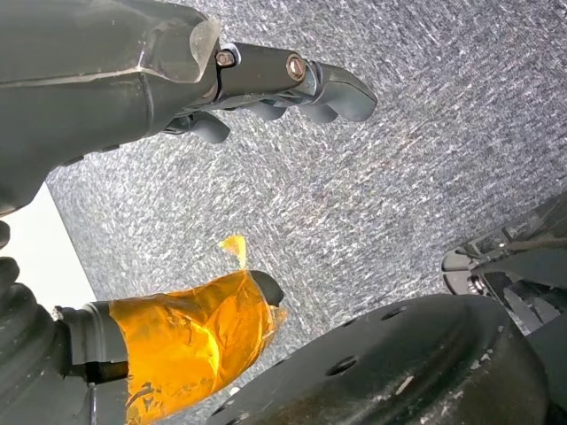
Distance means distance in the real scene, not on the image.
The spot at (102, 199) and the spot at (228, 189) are 48.7 centimeters apart.
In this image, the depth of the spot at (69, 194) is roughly 116.3 centimeters.
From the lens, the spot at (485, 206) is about 52.8 centimeters away.
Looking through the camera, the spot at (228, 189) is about 78.7 centimeters away.
